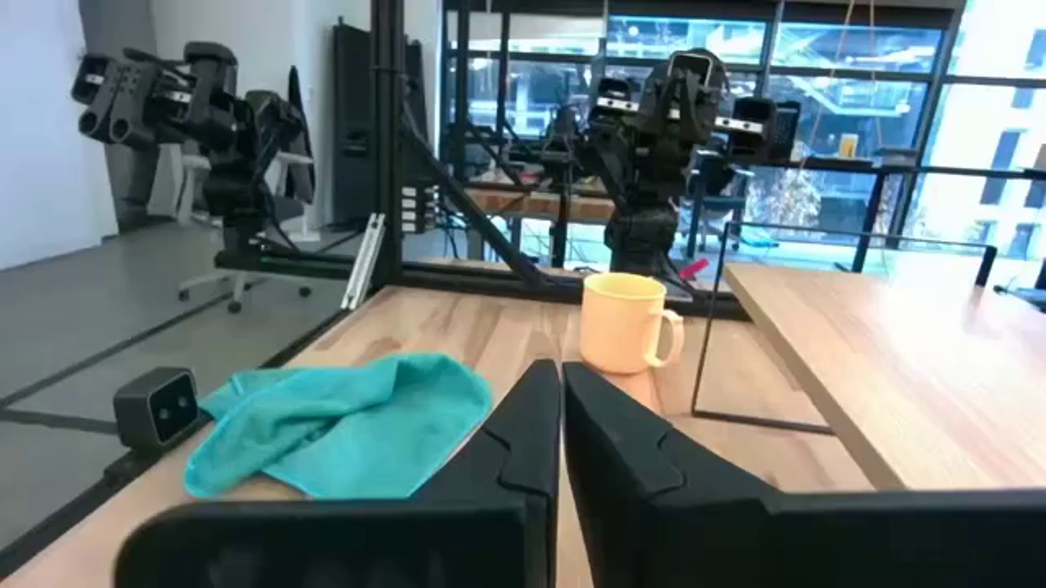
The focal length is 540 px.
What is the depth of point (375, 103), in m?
0.725
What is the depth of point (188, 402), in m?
0.404
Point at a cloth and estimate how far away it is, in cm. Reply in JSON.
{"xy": [350, 432], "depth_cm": 40.8}
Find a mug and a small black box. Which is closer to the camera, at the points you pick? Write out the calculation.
Mug: at (623, 301), depth ≈ 53.3 cm
Small black box: at (154, 400), depth ≈ 37.0 cm
Depths: 37.0 < 53.3
Answer: small black box
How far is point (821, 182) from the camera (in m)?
4.205
